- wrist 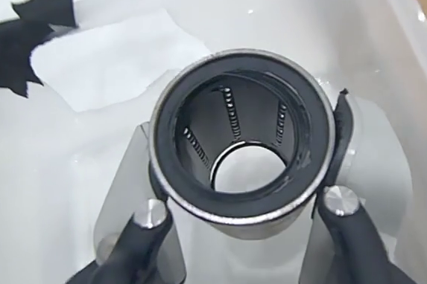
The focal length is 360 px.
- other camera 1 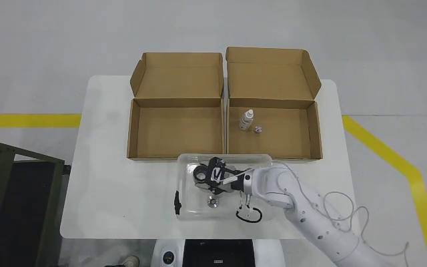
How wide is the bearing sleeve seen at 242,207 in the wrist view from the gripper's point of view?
2.1 in
